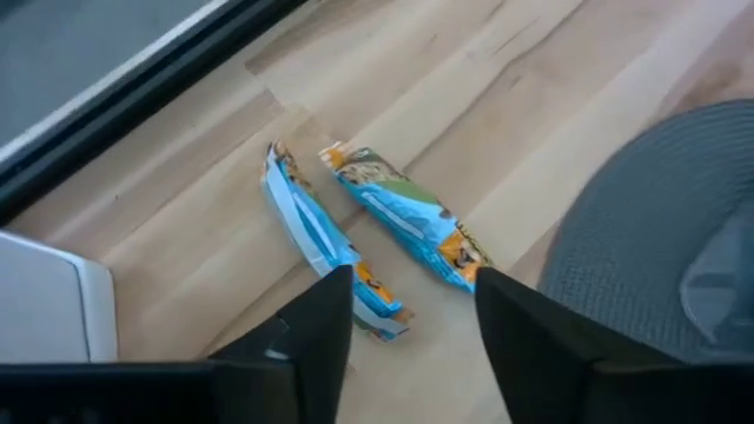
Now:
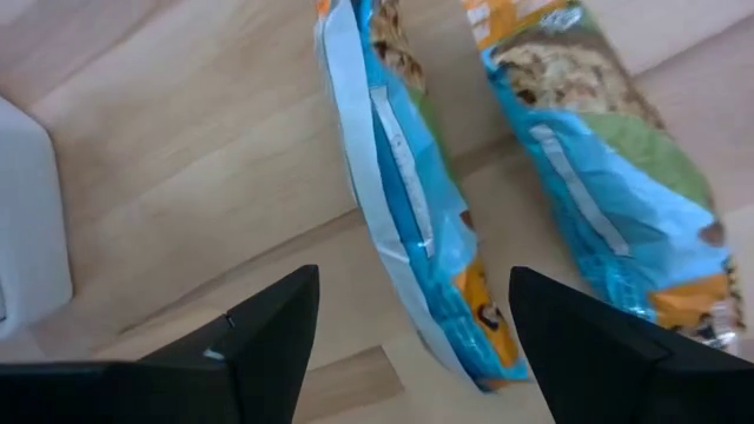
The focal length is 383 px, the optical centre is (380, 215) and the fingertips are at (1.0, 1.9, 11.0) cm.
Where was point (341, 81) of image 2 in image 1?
[277, 194]
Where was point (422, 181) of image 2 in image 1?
[322, 227]
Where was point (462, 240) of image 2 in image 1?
[351, 253]
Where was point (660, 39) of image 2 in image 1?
[406, 154]
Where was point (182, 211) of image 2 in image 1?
[197, 292]
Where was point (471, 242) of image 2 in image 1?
[357, 256]
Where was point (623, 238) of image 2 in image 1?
[416, 228]
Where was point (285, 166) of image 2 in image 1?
[255, 250]
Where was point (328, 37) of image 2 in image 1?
[268, 179]
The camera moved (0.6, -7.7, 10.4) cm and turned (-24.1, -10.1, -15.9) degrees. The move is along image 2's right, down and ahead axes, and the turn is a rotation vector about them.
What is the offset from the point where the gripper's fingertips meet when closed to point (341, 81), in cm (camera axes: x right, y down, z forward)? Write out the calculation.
Same point in image 1: (277, 194)
Lens distortion: small
Without the rotation = (277, 194) rotated by (24.1, 10.1, 15.9) degrees = (373, 1)
Shift in y = 1 − 81 = -80 px
Pixels from centre = 1 − 215 = -214 px
Depth = (focal length × move down − pixels from centre × move ahead) ÷ shift = (383 × (-7.7) − (-214) × 10.4) ÷ (-80) = (-2949.1 − (-2225.6)) ÷ (-80) = -723.5 ÷ (-80) = 9.0 cm
Right of the camera = (x − centre x) × depth ÷ focal length = (341 − 380) × 9.0 ÷ 383 = -0.9 cm
Down from the camera = (y − centre y) × depth ÷ focal length = (81 − 215) × 9.0 ÷ 383 = -3.1 cm
From the fingertips = (right, down, depth) − fingertips = (-0.9, -3.1, 9.0) − (1.0, 1.9, 11.0) = (-1.9, -5.0, -2.0) cm
Between the fingers? no
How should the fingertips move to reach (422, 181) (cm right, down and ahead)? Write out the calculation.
Same point in image 1: (322, 227)
Lens distortion: small
Without the rotation = (322, 227) rotated by (24.1, 10.1, 15.9) degrees = (411, 52)
Shift in y = 52 − 181 = -129 px
Pixels from centre = 52 − 215 = -163 px
Depth = (focal length × move down − pixels from centre × move ahead) ÷ shift = (383 × (-7.7) − (-163) × 10.4) ÷ (-129) = (-2949.1 − (-1695.2)) ÷ (-129) = -1253.9 ÷ (-129) = 9.7 cm
Right of the camera = (x − centre x) × depth ÷ focal length = (422 − 380) × 9.7 ÷ 383 = 1.1 cm
Down from the camera = (y − centre y) × depth ÷ focal length = (181 − 215) × 9.7 ÷ 383 = -0.9 cm
From the fingertips = (right, down, depth) − fingertips = (1.1, -0.9, 9.7) − (1.0, 1.9, 11.0) = (0.1, -2.8, -1.3) cm
Between the fingers? no
